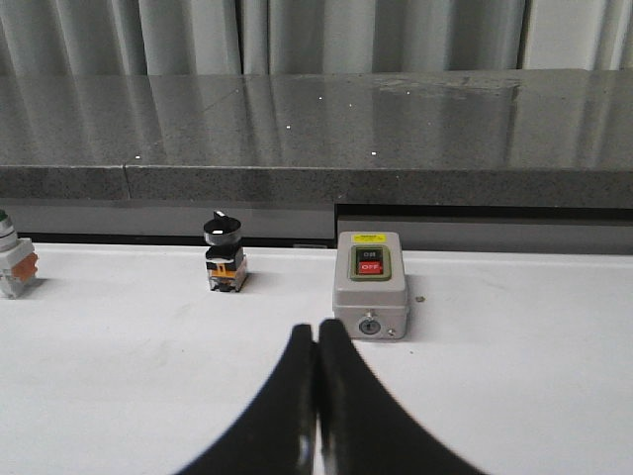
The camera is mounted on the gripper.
1. is point <48, 44> nearer to camera compared to point <81, 172>
1: No
2: Yes
1
2. Please compare point <197, 437> and point <403, 315> and say which is nearer to the camera.
1: point <197, 437>
2: point <403, 315>
1
3. In this photo, does point <190, 419> lie less than 200 mm from the point the shot was taken from?
1: Yes
2: No
2
4. camera to point <508, 184> distance pls
1: 254 mm
2: 469 mm
3: 75 mm
4: 138 mm
2
5. What's the camera's distance to point <300, 148>?
1: 555 mm
2: 172 mm
3: 309 mm
1
6. how far point <48, 44> from point <300, 148>
1: 895 mm
2: 1886 mm
3: 424 mm
1
7. Distance, point <403, 315> to point <197, 437>?
1: 171 mm
2: 71 mm
3: 111 mm
4: 46 mm
1
